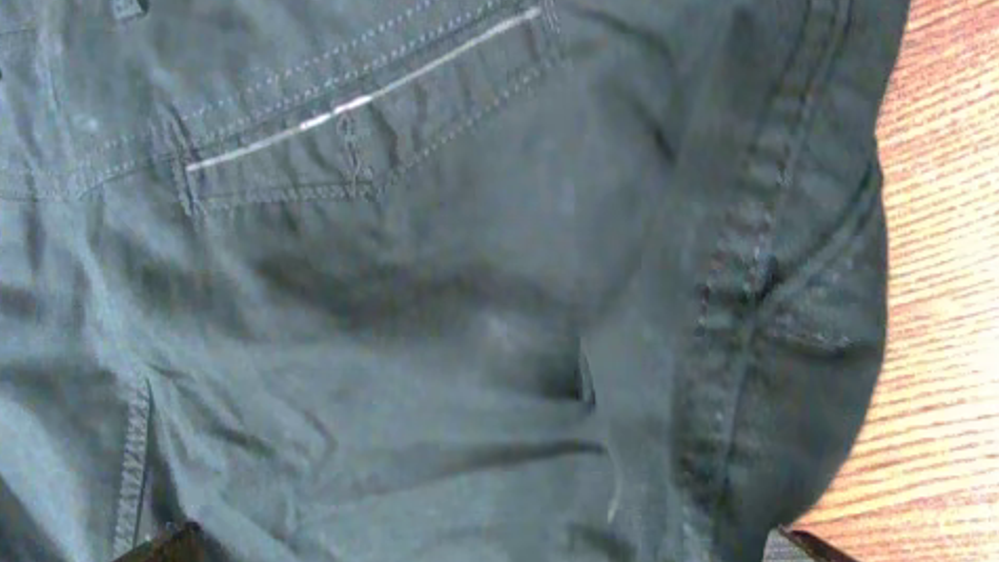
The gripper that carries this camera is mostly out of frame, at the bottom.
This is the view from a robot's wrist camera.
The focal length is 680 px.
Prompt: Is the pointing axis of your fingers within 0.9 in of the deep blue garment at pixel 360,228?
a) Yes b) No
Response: b

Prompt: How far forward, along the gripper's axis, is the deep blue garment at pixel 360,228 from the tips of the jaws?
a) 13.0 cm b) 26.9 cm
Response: a

